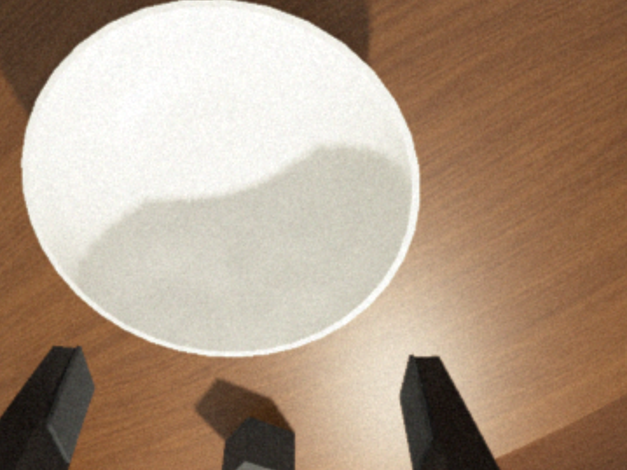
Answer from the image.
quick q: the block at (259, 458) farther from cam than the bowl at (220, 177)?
yes
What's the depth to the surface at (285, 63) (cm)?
21.6 centimetres.
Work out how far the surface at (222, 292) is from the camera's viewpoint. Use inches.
10.7 inches.
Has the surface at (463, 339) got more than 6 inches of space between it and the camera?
yes
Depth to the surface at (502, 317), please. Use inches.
The depth is 12.6 inches.
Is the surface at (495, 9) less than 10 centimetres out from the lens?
no
